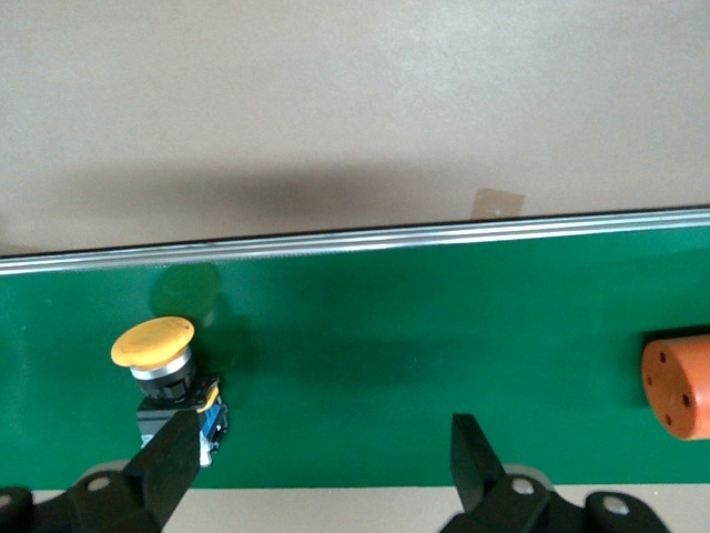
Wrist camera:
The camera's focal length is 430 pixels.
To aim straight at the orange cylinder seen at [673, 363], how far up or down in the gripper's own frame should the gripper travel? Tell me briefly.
Looks like 0.6 in up.
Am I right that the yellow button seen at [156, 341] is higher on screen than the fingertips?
Yes.
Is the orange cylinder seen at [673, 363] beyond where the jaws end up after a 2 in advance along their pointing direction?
No.
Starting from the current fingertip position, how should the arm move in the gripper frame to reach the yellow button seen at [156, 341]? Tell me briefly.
3.4 in left, 0.7 in up and 1.9 in forward.
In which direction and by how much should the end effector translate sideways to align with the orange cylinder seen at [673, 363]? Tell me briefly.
It's 6.0 in right.
